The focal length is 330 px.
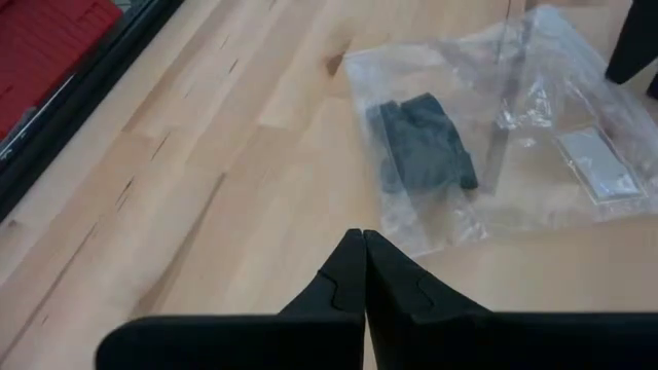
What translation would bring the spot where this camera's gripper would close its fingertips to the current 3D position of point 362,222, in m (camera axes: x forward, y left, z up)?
(0.090, -0.008, -0.001)

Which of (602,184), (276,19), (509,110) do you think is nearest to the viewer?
(602,184)

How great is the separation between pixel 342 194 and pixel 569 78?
164mm

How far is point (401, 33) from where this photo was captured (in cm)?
27.0

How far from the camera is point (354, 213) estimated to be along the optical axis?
0.204 meters

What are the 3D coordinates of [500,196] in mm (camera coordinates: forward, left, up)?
(187, -95, -5)

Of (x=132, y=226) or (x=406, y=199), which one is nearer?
(x=406, y=199)

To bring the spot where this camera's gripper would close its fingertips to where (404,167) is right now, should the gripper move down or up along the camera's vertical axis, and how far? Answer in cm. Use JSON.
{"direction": "up", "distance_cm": 3.2}

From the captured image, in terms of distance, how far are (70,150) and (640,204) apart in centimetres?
42.0

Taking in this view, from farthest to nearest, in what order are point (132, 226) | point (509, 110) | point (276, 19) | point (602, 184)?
point (276, 19) > point (132, 226) > point (509, 110) > point (602, 184)

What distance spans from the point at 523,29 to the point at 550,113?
0.079m

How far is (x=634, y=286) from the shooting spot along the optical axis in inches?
6.00

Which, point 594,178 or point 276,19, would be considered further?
point 276,19

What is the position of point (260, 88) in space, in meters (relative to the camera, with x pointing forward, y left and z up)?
(0.278, 0.060, 0.083)

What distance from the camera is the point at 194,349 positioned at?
0.035m

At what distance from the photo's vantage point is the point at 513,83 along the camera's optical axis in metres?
0.221

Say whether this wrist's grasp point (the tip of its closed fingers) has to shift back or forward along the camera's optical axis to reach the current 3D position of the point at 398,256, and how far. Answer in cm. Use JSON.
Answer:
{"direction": "back", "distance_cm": 2.8}

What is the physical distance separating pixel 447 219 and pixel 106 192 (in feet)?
0.846

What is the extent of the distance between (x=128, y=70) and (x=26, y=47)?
944 millimetres

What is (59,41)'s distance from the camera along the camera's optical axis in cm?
100.5

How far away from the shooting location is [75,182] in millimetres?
278

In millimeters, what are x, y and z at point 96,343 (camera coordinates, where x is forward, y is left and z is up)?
(203, 145, -96)

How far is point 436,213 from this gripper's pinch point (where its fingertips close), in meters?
0.096

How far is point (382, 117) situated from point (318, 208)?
0.079 meters

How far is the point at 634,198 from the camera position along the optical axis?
0.170 meters

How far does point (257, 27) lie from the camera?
32.3 cm

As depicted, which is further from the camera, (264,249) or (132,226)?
(132,226)
